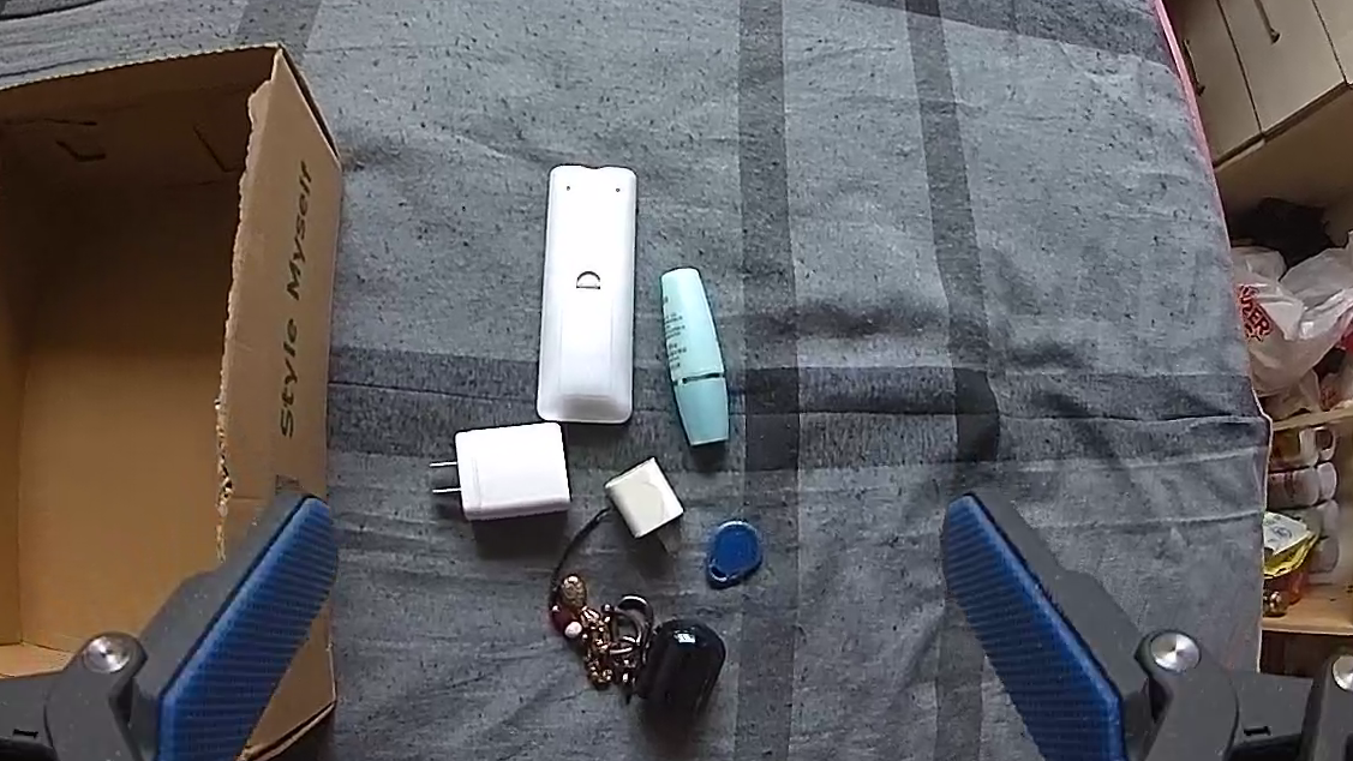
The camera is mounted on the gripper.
### When the white plug adapter seen at <512, 468> is pulled away from the blue key tag seen at <730, 551>, which side of the white plug adapter seen at <512, 468> goes last, right or left?
Options: right | left
right

### If you swept your eyes down from the top edge of the picture, which of the white remote seen at <587, 291> or the white plug adapter seen at <512, 468> would you come to first?
Options: the white plug adapter | the white remote
the white remote

